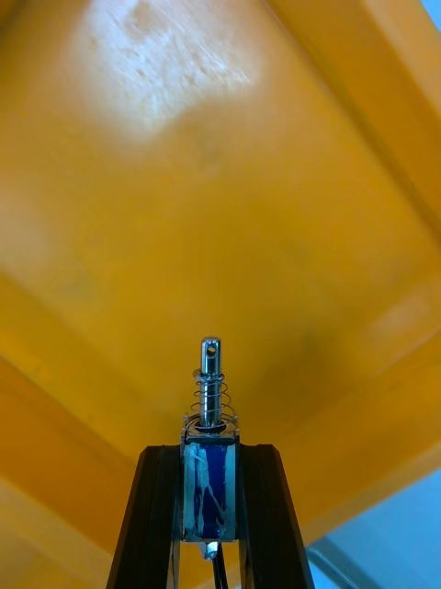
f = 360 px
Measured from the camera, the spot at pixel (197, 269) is 23 cm away.
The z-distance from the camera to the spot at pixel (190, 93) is 20 cm.
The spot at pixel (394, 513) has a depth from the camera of 30 cm.
